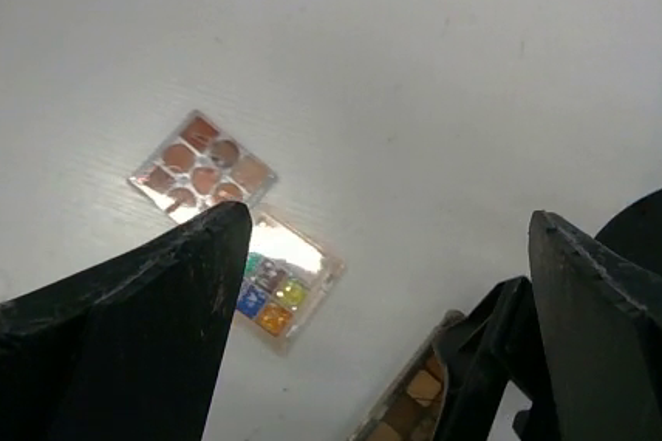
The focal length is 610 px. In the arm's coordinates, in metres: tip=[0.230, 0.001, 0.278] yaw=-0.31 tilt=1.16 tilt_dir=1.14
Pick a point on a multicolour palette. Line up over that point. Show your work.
Multicolour palette: pixel (291, 274)
Where the gripper would land: (291, 278)
Error right in the picture: about 0.000 m
Error up in the picture: about 0.002 m
Picture right, in the arm's axes = (cos(yaw), sin(yaw)) = (cos(-0.31), sin(-0.31)) = (0.952, -0.305)
Picture up, in the arm's axes = (-sin(yaw), cos(yaw)) = (0.305, 0.952)
Move = error right * picture right + error up * picture up = 0.000 * (0.952, -0.305) + 0.002 * (0.305, 0.952) = (0.001, 0.002) m
New position = tip + move = (0.230, 0.001) + (0.001, 0.002) = (0.231, 0.003) m
Distance to move = sqrt(0.001^2 + 0.002^2) = 0.002 m
Lined up before the move (within 0.02 m)? 0.002 < 0.02, so yes
